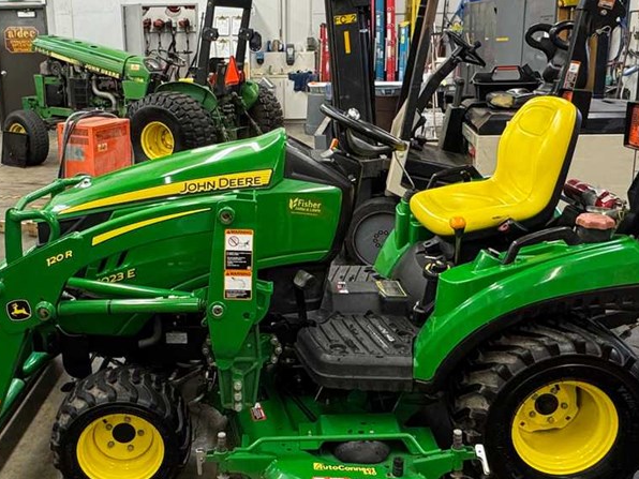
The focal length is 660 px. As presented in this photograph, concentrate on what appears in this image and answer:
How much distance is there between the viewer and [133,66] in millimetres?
7921

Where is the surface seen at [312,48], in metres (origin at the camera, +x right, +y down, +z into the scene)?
(-0.13, -3.29, 11.21)

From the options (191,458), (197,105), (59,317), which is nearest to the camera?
(59,317)

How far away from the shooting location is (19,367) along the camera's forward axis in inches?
89.4

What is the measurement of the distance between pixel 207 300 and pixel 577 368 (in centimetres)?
117

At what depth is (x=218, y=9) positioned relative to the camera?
9.77 metres

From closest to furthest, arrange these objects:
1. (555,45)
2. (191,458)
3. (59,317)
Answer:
(59,317) → (191,458) → (555,45)

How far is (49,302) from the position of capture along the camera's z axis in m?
2.02

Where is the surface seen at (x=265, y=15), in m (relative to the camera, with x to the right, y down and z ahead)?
(-0.97, -4.02, 11.56)

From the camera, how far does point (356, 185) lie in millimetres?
2342

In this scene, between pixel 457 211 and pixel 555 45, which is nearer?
pixel 457 211

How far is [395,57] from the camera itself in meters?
11.4

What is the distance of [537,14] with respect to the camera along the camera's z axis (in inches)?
292

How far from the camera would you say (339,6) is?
4.72 m

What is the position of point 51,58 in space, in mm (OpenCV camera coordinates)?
(-3690, -2497, 8696)

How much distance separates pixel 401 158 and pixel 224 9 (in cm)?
636

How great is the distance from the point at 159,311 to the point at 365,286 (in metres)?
0.89

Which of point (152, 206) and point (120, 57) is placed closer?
point (152, 206)

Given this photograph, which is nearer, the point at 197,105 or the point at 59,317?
the point at 59,317

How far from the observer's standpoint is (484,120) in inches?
183

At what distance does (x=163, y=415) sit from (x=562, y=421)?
4.34 ft

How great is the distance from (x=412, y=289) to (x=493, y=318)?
520mm

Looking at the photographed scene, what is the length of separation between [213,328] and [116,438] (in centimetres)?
52
